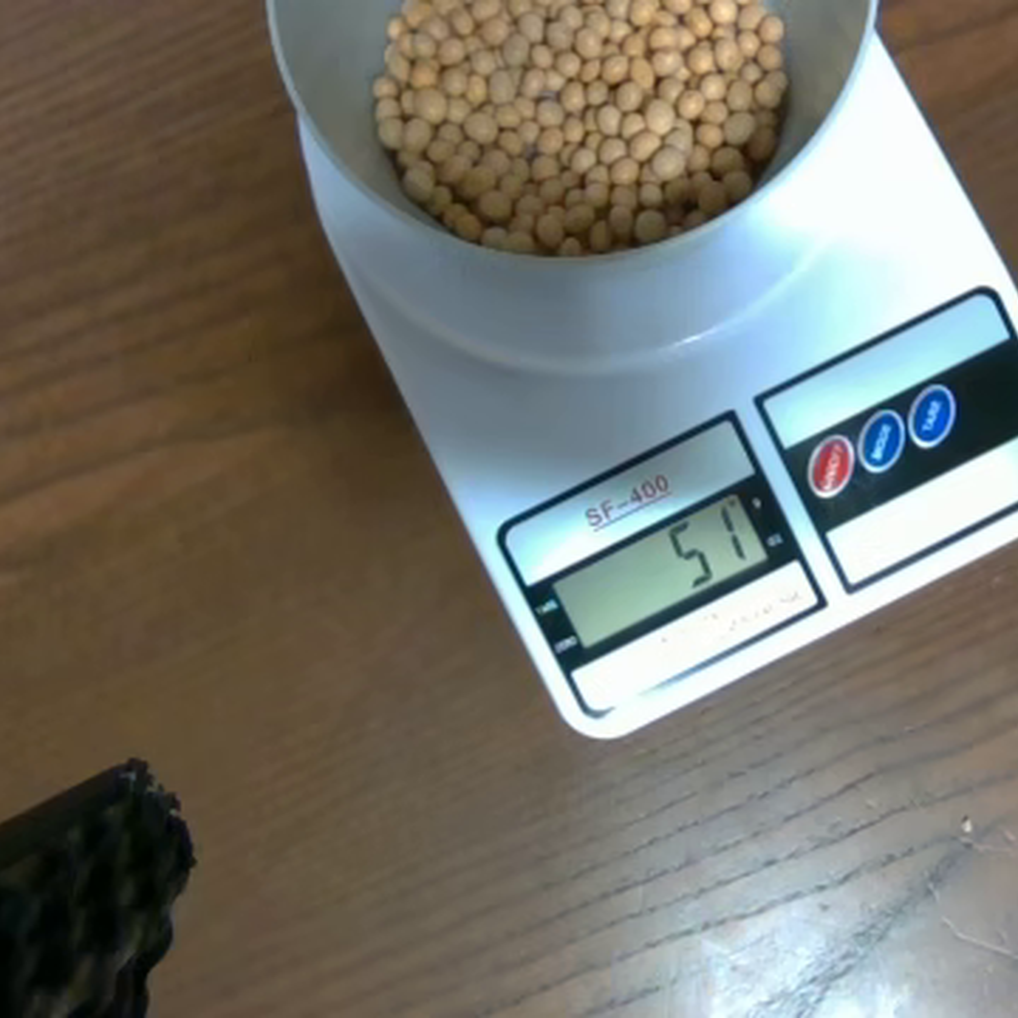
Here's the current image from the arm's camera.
object width the display at pixel (702, 550): 1.8 cm.
real length of the display at pixel (702, 550): 5.1 cm.
